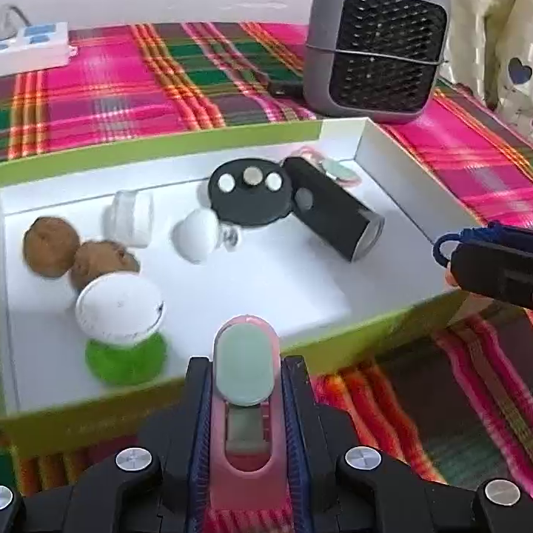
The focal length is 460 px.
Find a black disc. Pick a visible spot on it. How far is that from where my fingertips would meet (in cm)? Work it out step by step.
Where the fingertips would meet: pixel (243, 373), depth ≈ 13.1 cm
Black disc: pixel (251, 207), depth ≈ 24.4 cm
Ahead = object depth - fingertip depth = 24.4 - 13.1 = 11.3 cm
Right of the fingertips ≈ 0.4 cm
Down from the fingertips ≈ -6.0 cm
Distance = √(ahead² + right² + down²) = √(11.3² + 0.4² + (-6.0)²) = 12.8 cm
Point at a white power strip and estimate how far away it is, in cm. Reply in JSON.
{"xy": [41, 47], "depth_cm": 36.7}
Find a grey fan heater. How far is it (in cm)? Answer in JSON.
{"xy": [378, 20], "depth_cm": 29.7}
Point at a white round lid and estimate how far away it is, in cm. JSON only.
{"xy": [119, 307], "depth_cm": 16.1}
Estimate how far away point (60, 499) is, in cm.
7.0
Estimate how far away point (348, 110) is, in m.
0.34
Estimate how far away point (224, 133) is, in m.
0.26
